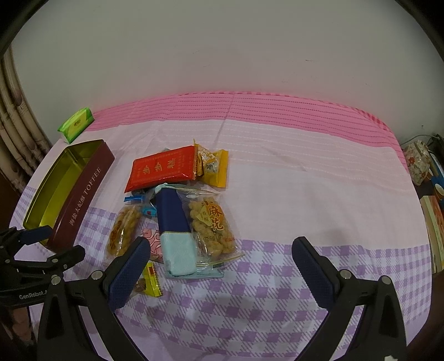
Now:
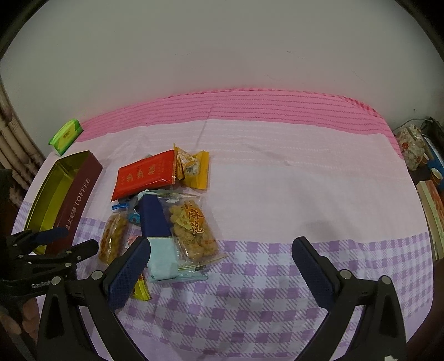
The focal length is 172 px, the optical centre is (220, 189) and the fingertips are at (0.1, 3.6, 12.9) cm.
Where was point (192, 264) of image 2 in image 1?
[210, 261]
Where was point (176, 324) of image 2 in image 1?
[188, 322]
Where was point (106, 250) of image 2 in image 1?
[117, 242]
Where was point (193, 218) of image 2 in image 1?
[213, 214]
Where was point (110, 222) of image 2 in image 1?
[122, 213]
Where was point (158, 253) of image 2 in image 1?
[176, 249]
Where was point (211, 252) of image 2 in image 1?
[229, 250]
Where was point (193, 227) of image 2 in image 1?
[214, 224]
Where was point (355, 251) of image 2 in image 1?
[363, 256]
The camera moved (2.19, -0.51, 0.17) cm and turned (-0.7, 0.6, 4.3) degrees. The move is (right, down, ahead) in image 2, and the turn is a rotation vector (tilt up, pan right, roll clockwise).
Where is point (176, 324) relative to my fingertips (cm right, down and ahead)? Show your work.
Match in image 1: (188, 322)
Lens distortion: too large to triangulate
Depth by eye ≈ 13.5 cm
Right of the camera ≈ -4.7 cm
Down from the camera ≈ 14.3 cm
From the fingertips = (right, down, depth) − fingertips = (-4.7, 14.3, 13.5) − (0.1, 3.6, 12.9) = (-4.8, 10.7, 0.6) cm
Would closing now pinch that exact spot? no
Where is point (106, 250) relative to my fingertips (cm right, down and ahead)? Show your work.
Match in image 1: (117, 242)
Lens distortion: too large to triangulate
Depth by eye ≈ 17.4 cm
Right of the camera ≈ -14.5 cm
Down from the camera ≈ 7.8 cm
From the fingertips = (right, down, depth) − fingertips = (-14.5, 7.8, 17.4) − (0.1, 3.6, 12.9) = (-14.6, 4.2, 4.5) cm
Would closing now pinch that exact spot? no
